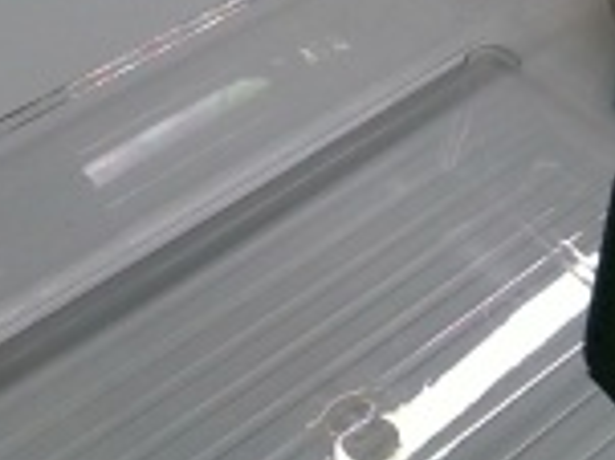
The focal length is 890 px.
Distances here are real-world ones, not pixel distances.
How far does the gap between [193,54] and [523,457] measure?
127 mm

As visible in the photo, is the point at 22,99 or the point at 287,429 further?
the point at 22,99

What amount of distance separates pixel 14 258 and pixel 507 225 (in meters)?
0.140

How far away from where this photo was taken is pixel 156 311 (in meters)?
0.244

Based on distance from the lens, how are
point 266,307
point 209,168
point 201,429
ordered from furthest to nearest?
point 209,168 → point 266,307 → point 201,429

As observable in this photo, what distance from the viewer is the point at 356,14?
26.0 centimetres

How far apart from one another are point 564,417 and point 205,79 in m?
0.124

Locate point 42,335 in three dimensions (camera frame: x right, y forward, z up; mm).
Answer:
(-73, 237, -29)

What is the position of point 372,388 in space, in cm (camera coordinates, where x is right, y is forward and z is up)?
(1.5, 23.7, -4.0)

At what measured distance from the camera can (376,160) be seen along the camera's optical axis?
0.914 feet

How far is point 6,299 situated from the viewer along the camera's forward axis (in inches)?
9.51

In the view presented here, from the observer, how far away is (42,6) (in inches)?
12.26

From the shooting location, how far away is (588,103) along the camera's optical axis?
29.7 centimetres

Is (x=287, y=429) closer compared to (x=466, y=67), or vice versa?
(x=287, y=429)

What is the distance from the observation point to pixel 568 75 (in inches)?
11.94

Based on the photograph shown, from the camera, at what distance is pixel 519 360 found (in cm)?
24.5

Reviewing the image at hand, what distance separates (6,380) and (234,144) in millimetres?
101

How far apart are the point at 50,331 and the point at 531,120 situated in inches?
6.33

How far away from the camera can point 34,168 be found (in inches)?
8.41

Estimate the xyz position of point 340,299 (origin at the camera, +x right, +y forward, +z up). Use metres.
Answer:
(0.008, 0.251, -0.019)

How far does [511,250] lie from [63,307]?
126mm

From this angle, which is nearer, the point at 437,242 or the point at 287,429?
the point at 287,429

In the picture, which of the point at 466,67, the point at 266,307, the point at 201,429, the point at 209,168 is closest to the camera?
the point at 201,429
